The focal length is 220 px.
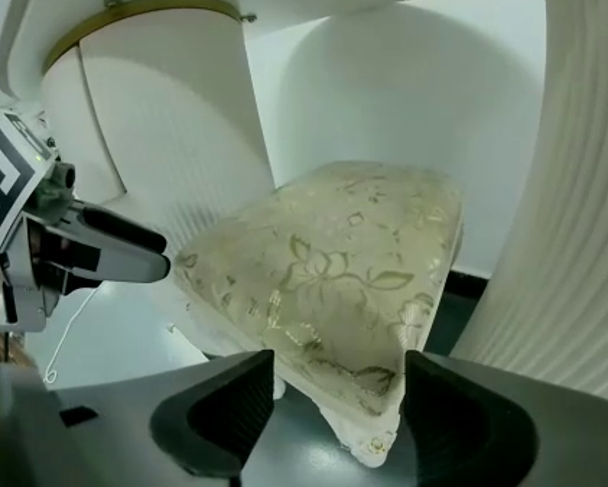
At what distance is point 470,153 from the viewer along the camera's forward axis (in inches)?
14.40

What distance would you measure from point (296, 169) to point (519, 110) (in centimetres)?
60.8

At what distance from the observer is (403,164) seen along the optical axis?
0.48 metres

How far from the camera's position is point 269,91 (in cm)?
56.7

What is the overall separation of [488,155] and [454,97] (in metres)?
0.14

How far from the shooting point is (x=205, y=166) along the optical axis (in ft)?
1.10

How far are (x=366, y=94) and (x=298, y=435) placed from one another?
0.80 metres

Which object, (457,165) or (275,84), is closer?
(457,165)

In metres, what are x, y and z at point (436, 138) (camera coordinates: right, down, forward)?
(0.284, -0.237, 0.396)

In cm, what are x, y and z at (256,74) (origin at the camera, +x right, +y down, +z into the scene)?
(-15.3, -49.0, 55.1)

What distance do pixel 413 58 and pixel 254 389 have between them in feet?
1.83

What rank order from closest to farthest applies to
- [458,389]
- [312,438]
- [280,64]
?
[458,389], [312,438], [280,64]

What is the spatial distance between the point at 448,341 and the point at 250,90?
754 mm

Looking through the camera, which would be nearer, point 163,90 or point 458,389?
point 458,389

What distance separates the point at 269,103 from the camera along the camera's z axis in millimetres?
592

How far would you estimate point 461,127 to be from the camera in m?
0.35

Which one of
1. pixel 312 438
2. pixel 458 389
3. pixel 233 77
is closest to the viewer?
pixel 458 389

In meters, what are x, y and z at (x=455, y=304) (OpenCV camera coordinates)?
(0.460, 0.187, 0.553)

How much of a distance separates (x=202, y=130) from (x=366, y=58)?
0.38 meters

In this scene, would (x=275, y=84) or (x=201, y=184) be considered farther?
(x=275, y=84)

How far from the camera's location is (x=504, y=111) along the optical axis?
27.6cm

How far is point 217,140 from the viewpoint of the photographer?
1.093 feet

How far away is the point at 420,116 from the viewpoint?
39.3 centimetres
